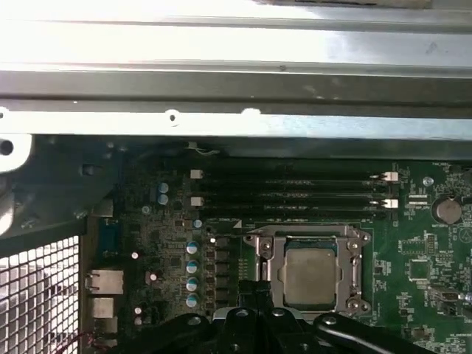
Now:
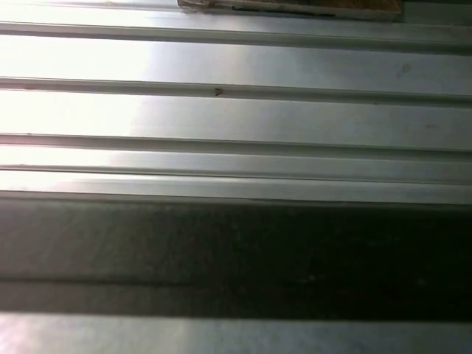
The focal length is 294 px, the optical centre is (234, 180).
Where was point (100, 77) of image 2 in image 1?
[191, 57]
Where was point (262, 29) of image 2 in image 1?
[317, 16]
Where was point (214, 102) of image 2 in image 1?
hidden
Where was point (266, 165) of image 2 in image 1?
hidden
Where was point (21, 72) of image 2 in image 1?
[129, 54]
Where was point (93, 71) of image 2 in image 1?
[185, 52]
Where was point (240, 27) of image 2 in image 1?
[299, 15]
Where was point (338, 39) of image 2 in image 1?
[379, 24]
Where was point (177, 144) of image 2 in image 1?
hidden
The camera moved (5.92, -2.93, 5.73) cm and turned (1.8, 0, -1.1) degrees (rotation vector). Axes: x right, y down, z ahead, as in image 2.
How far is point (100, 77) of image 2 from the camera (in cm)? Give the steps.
In image 1: (191, 57)
Lens distortion: small
Corrected for the turn = (191, 57) rotated by (-1.8, 0, 1.1) degrees = (194, 67)
Parallax in x = 194 - 100 = 94 px
Pixels from centre = 194 - 234 = -40 px
Depth = (focal length * move right - pixels from centre * move ahead) / parallax = (294 * 5.92 - (-40) * 5.73) / 94 = (1740.48 - (-229.2)) / 94 = 1969.68 / 94 = 21.0 cm
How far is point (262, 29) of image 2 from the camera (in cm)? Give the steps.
In image 1: (317, 16)
Lens distortion: small
Corrected for the turn = (317, 16) rotated by (-1.8, 0, 1.1) degrees = (319, 29)
Parallax in x = 319 - 262 = 57 px
Pixels from centre = 319 - 234 = 85 px
Depth = (focal length * move right - pixels from centre * move ahead) / parallax = (294 * 5.92 - 85 * 5.73) / 57 = (1740.48 - 487.05) / 57 = 1253.43 / 57 = 22.0 cm
